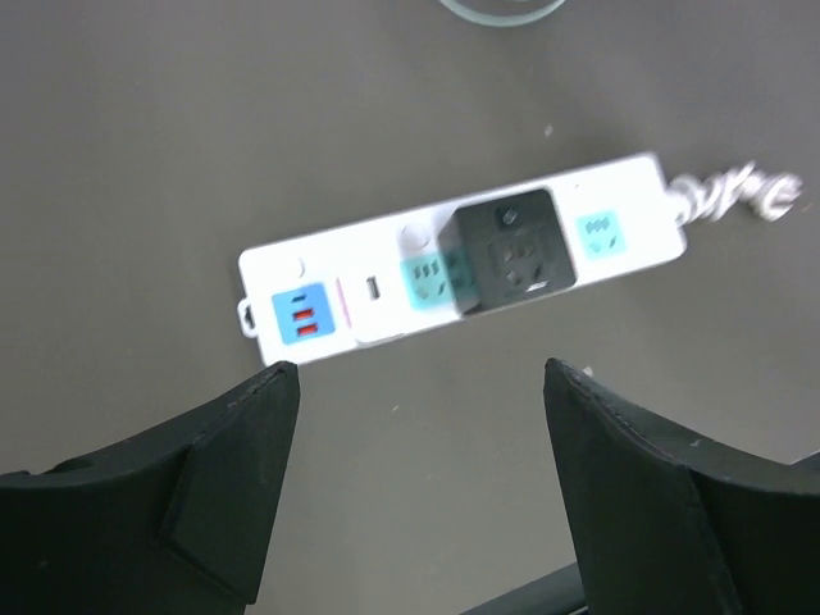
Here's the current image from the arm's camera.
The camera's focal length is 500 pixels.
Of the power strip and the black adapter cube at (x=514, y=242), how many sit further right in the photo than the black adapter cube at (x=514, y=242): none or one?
none
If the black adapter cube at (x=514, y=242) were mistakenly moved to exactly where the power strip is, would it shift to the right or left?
left
